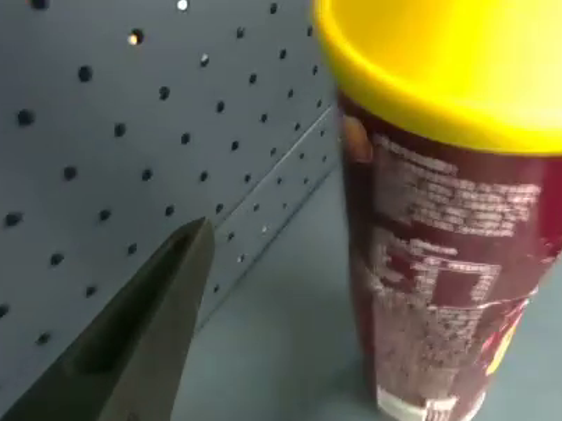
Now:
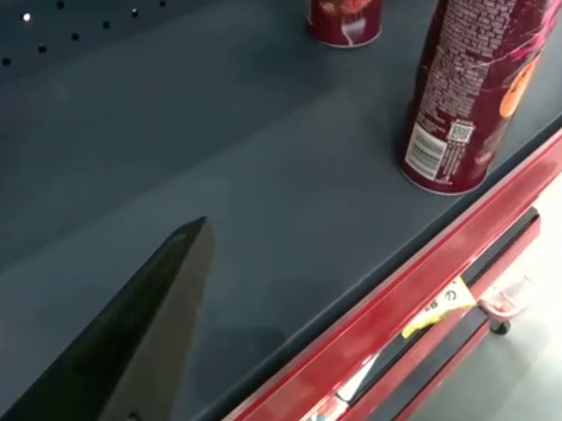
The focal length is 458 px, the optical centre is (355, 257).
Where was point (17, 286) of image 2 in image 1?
out of view
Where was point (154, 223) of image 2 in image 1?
out of view
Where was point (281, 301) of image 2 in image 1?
out of view
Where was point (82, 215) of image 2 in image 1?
out of view
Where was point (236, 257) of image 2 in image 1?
out of view
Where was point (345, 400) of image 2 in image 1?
out of view
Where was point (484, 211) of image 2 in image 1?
out of view
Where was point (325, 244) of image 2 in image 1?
out of view
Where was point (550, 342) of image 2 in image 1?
out of view
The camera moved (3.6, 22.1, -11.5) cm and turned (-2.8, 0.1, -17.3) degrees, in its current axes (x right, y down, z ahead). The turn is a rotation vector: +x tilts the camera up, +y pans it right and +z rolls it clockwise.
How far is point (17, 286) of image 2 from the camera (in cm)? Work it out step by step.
Same point in image 1: out of view, so can't triangulate
Estimated depth: about 23.9 cm
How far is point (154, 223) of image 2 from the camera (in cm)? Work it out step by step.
Same point in image 1: out of view, so can't triangulate
Estimated depth: about 26.7 cm
